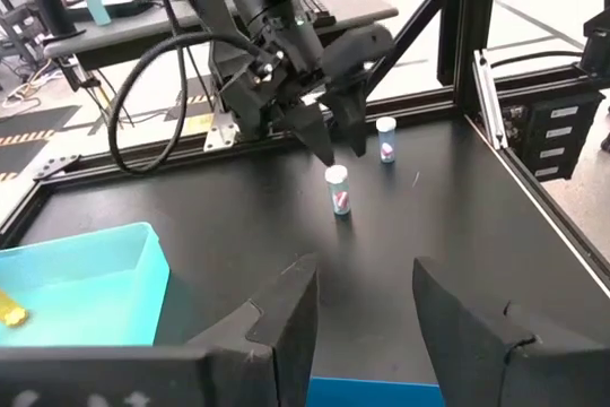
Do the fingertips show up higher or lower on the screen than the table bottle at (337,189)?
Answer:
lower
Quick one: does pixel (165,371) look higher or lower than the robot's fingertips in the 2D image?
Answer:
lower
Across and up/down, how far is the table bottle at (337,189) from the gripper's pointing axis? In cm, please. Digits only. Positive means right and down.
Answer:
[-0.8, 7.9]
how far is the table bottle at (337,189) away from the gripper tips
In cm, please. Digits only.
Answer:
34.5
